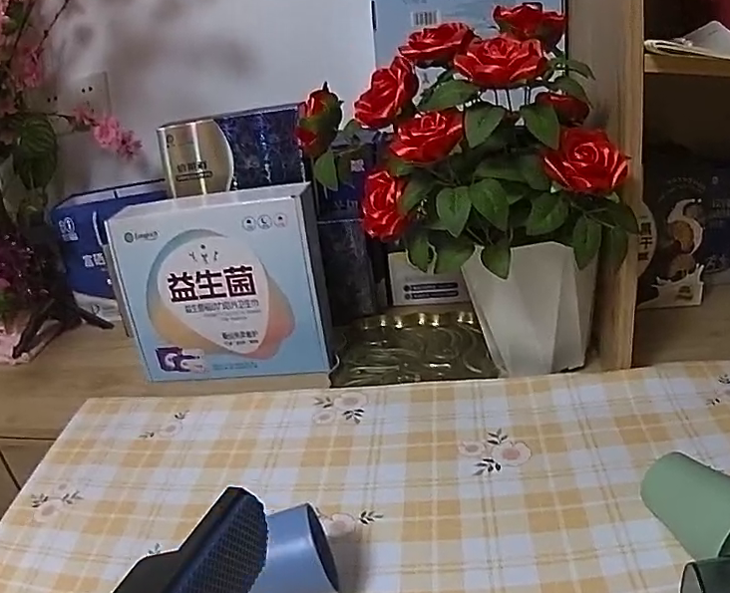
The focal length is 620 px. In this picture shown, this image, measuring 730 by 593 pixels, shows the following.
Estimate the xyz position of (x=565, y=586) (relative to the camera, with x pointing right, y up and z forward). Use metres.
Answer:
(0.140, -0.216, 0.401)

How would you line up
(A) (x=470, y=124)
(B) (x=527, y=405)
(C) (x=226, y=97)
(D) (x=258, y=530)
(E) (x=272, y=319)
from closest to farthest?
1. (D) (x=258, y=530)
2. (A) (x=470, y=124)
3. (B) (x=527, y=405)
4. (E) (x=272, y=319)
5. (C) (x=226, y=97)

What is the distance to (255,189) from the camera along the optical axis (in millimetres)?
771

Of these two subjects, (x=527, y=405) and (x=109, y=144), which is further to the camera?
(x=109, y=144)

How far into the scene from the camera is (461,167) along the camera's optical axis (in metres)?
0.559

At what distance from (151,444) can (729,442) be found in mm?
612

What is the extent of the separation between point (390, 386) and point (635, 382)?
278 mm

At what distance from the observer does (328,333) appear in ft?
2.628

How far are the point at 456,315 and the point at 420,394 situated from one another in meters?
0.242

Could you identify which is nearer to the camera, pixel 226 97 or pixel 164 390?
pixel 164 390

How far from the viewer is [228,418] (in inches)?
26.97

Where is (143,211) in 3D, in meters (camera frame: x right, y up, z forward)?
(-0.292, 0.108, 0.758)

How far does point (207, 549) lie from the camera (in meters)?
0.095

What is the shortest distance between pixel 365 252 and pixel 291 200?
0.198m

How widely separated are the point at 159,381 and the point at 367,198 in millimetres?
426

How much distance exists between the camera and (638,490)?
1.561 feet

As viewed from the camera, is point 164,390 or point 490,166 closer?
point 490,166

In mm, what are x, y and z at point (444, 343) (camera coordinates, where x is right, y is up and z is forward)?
(108, -64, 833)

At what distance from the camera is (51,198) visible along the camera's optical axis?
3.482ft

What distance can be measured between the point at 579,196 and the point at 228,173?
18.95 inches

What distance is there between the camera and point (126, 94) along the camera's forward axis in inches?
38.85

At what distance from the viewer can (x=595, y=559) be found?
1.372 feet

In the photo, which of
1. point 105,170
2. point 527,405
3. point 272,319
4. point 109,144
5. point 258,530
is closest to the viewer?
point 258,530
